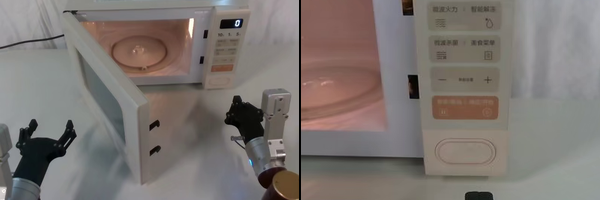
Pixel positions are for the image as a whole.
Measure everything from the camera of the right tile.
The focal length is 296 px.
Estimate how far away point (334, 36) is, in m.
0.55
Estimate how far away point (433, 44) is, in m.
0.24
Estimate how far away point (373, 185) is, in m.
0.30
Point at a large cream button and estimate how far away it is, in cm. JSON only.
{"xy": [464, 152], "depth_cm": 28.1}
